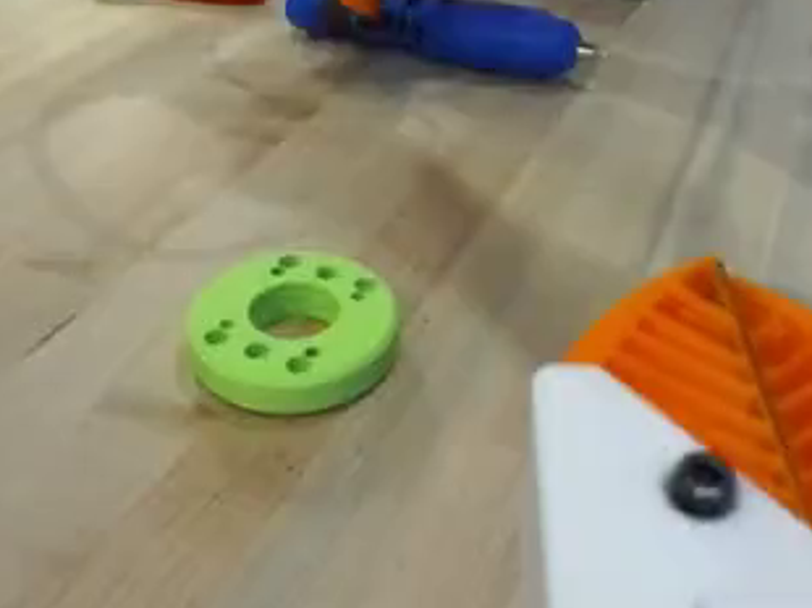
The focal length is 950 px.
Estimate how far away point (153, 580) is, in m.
0.32
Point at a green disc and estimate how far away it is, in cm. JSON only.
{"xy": [294, 323], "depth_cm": 42.1}
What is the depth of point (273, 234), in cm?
48.4
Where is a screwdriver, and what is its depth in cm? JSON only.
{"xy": [480, 35], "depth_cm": 62.4}
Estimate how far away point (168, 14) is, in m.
0.70
